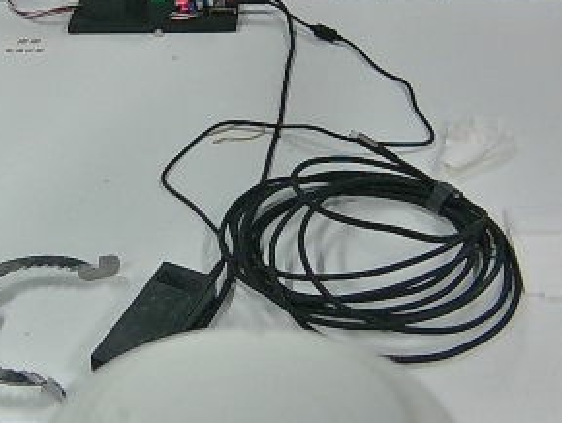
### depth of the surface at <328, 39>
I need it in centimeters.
100.6

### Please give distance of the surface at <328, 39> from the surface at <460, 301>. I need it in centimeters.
41.9

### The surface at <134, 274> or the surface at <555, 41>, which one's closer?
surface at <134, 274>

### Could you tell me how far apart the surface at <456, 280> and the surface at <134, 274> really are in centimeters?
24.8

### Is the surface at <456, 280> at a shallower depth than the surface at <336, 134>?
yes

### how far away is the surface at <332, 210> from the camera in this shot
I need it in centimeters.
76.9

